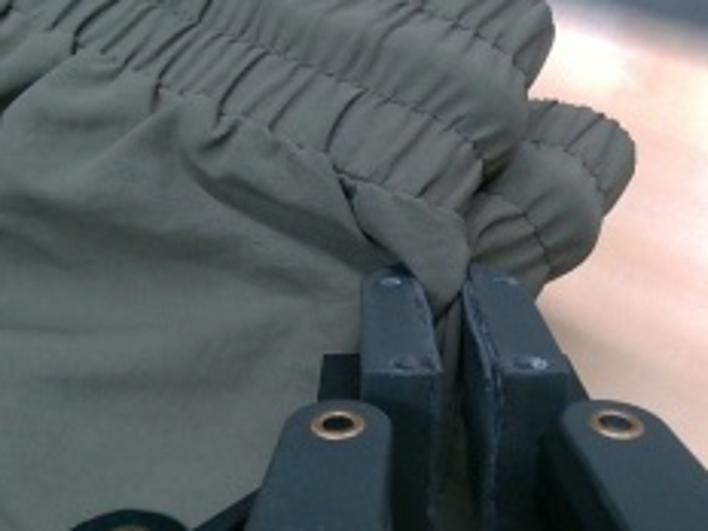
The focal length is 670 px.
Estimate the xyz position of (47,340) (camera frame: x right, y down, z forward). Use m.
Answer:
(-0.054, 0.013, 0.118)

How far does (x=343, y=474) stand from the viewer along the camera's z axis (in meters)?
0.061

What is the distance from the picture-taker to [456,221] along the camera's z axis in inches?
4.03

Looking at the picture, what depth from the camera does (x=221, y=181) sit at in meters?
0.110

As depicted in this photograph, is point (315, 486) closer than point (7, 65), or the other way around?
point (315, 486)

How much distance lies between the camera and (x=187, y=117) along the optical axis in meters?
0.113

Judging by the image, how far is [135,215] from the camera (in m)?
0.114

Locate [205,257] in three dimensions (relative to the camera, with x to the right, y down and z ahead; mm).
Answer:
(-25, -1, 114)

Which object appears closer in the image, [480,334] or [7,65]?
[480,334]

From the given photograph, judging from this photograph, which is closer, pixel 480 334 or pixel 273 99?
pixel 480 334

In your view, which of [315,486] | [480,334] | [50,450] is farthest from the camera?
[50,450]

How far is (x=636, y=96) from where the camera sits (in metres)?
0.211

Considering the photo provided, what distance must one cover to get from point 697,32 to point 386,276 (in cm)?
18.5

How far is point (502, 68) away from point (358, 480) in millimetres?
74

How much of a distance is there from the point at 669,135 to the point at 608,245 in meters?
0.046

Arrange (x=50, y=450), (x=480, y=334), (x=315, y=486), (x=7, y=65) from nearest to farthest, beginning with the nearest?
1. (x=315, y=486)
2. (x=480, y=334)
3. (x=50, y=450)
4. (x=7, y=65)

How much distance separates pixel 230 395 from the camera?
0.100 m

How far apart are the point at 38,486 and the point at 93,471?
1.0 cm

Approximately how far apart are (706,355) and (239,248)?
0.119m

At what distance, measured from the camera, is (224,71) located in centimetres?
12.1

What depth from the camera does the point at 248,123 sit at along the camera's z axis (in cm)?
11.2

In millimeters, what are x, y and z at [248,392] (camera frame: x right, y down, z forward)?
(-16, 19, 100)

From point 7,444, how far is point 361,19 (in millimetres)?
92
